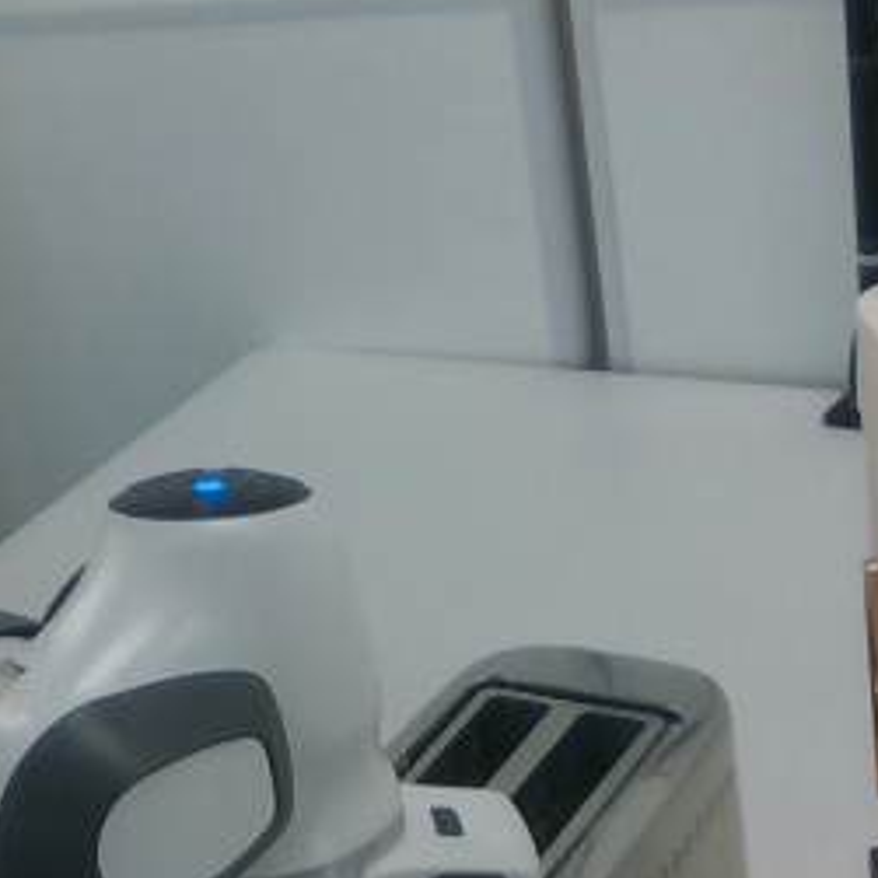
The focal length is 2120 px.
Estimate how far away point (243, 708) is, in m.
0.679
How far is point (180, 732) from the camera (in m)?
0.662
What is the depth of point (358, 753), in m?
0.732
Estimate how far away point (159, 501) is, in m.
0.693
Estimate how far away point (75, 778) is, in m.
0.647
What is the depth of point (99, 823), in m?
0.648
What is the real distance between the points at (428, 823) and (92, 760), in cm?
16.6
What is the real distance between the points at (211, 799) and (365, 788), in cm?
8.7
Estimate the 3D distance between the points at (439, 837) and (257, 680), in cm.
10.9
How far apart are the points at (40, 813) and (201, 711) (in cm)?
6.2
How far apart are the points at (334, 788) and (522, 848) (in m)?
0.079
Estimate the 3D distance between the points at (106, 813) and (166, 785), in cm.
2.2
